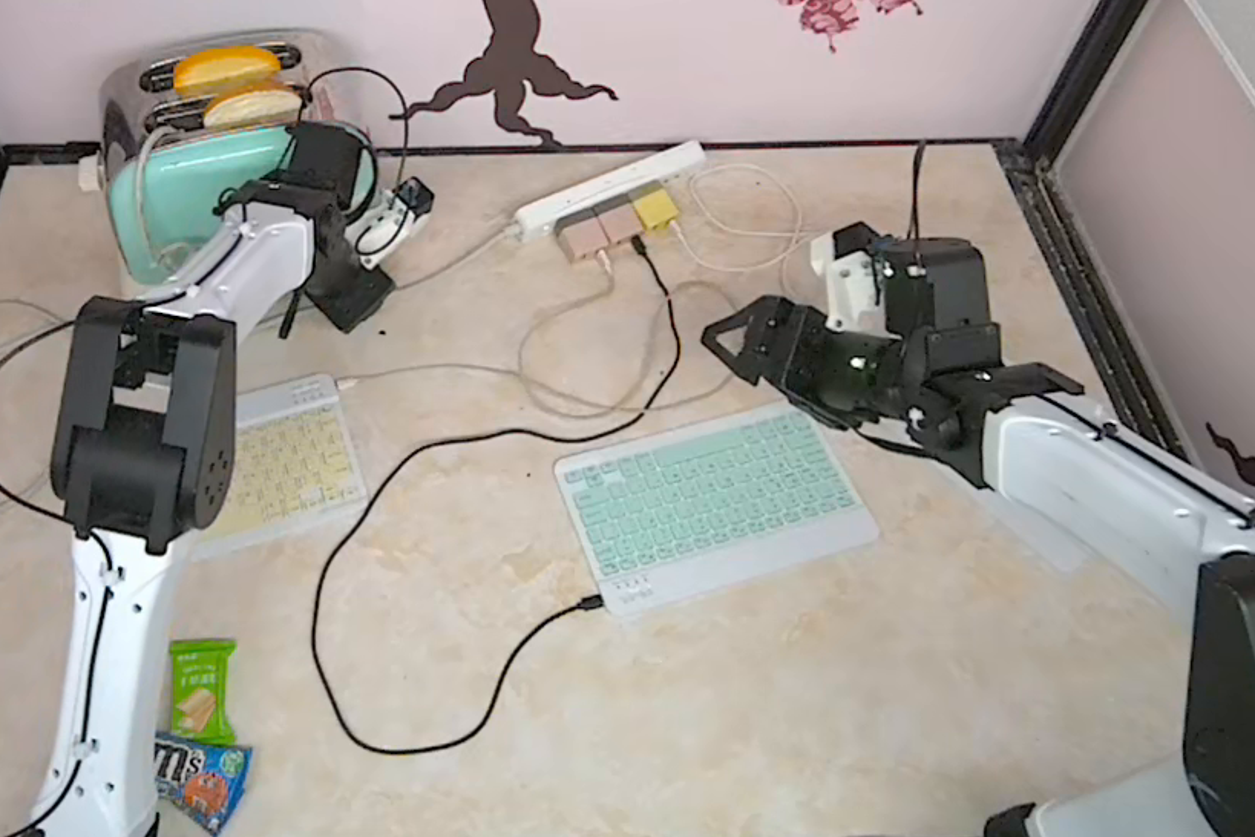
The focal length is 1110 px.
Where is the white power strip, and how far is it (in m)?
(535, 223), 1.130 m
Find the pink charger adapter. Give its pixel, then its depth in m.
(587, 239), 1.131 m
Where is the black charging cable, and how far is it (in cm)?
(653, 270), 113.0 cm
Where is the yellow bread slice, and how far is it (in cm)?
(218, 69), 103.2 cm
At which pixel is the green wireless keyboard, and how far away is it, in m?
(662, 517), 0.954 m
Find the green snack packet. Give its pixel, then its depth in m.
(203, 676), 0.860 m
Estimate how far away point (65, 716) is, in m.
0.651
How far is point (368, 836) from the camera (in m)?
0.803
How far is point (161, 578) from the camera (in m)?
0.644
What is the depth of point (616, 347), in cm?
106.9
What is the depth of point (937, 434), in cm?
66.8
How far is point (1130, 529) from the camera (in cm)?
54.4
